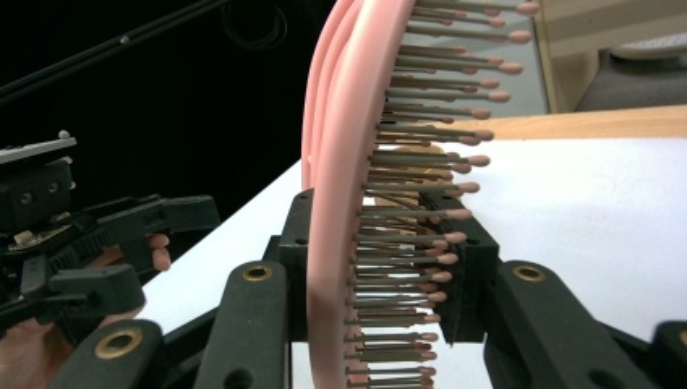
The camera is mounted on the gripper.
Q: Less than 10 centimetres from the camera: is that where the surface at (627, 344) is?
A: Yep.
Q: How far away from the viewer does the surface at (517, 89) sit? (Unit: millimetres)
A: 1421 millimetres.
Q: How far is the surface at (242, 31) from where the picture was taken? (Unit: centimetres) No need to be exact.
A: 144 centimetres.
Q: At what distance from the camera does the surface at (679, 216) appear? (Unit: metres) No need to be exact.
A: 0.25 metres.
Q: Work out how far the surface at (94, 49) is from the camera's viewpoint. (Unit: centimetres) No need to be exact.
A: 106 centimetres.
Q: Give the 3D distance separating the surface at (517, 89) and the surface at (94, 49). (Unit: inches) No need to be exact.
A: 59 inches.
